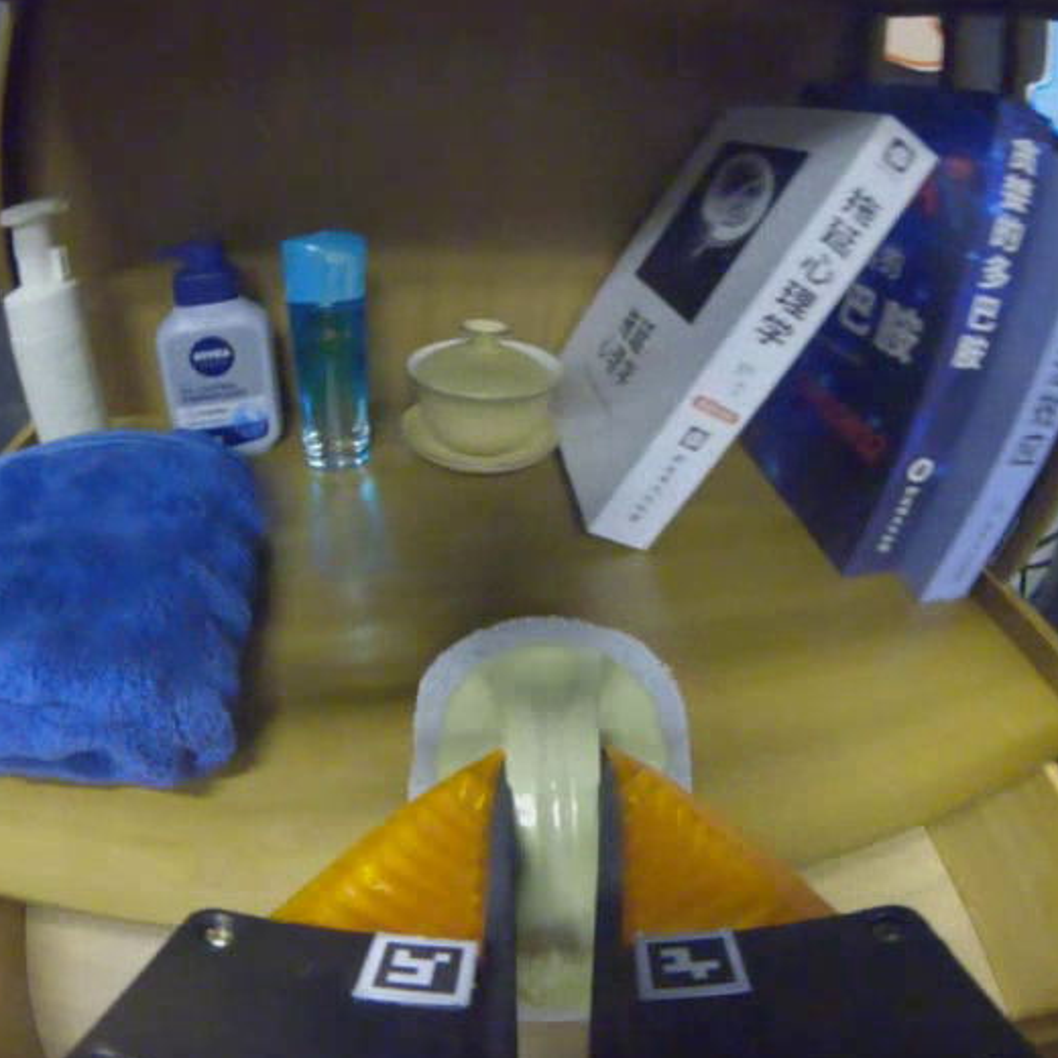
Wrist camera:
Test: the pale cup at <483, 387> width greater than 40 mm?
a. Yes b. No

a. Yes

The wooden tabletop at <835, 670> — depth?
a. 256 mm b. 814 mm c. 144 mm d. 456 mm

a. 256 mm

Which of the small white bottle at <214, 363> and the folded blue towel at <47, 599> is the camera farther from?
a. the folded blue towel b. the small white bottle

b. the small white bottle

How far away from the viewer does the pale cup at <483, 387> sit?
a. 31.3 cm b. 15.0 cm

a. 31.3 cm

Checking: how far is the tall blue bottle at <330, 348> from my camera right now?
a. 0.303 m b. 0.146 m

a. 0.303 m

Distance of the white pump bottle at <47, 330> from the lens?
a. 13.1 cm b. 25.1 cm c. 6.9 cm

b. 25.1 cm

